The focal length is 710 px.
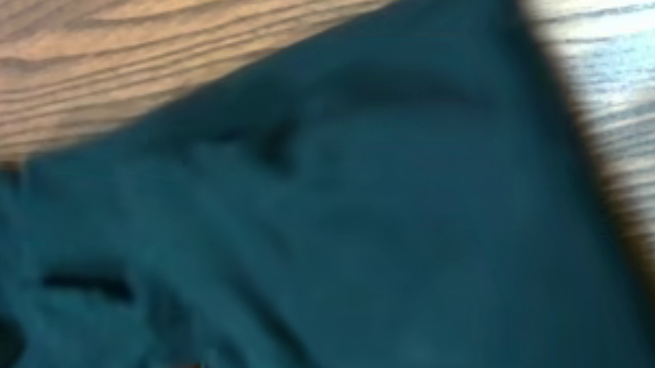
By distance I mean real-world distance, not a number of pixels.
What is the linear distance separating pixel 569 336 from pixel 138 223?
20.1 centimetres

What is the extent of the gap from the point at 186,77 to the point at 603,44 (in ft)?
0.563

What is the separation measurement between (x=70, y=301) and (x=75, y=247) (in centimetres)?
3.0

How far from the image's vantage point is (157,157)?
316mm

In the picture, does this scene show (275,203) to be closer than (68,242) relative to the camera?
Yes

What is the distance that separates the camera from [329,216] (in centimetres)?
27.3

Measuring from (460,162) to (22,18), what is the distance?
0.226 m

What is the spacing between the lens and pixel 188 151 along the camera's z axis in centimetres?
30.5

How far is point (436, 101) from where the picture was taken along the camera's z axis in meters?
0.235

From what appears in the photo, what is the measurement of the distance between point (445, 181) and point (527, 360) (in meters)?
0.068

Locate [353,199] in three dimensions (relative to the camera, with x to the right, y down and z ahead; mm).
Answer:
(11, 5, 266)

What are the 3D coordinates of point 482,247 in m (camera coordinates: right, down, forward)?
(0.053, 0.022, 0.239)

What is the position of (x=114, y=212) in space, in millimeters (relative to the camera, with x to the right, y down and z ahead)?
(-95, 12, 347)

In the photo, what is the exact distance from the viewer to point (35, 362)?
0.410 meters

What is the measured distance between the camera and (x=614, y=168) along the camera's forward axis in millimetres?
208

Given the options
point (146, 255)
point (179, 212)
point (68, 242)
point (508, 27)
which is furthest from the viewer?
point (68, 242)

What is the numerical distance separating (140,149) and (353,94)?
11.3cm

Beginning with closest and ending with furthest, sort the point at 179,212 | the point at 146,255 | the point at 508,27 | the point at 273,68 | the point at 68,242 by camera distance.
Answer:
the point at 508,27, the point at 273,68, the point at 179,212, the point at 146,255, the point at 68,242

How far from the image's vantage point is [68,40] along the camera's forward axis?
335 millimetres

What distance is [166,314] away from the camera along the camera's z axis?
1.145 feet

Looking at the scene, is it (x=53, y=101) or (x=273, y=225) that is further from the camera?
(x=53, y=101)

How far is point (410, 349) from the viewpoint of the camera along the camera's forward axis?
0.267 meters

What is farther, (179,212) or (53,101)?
(53,101)
